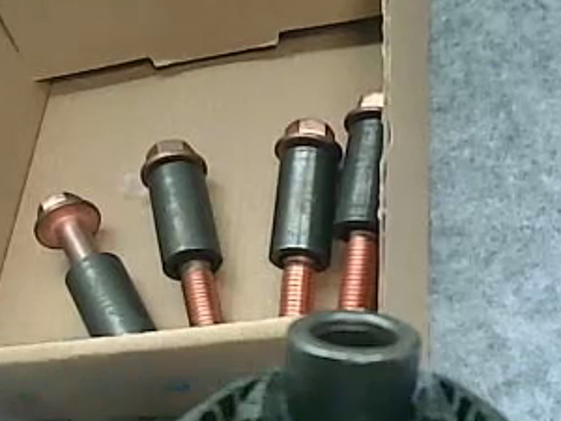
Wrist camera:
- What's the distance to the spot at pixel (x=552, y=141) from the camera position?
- 243 millimeters
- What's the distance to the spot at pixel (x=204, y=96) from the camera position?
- 306 millimeters
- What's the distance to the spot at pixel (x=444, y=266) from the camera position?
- 237 millimeters
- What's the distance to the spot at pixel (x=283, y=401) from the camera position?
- 112 millimeters
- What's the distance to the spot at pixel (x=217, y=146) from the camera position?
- 292 millimeters
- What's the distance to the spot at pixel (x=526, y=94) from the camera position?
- 254 millimeters
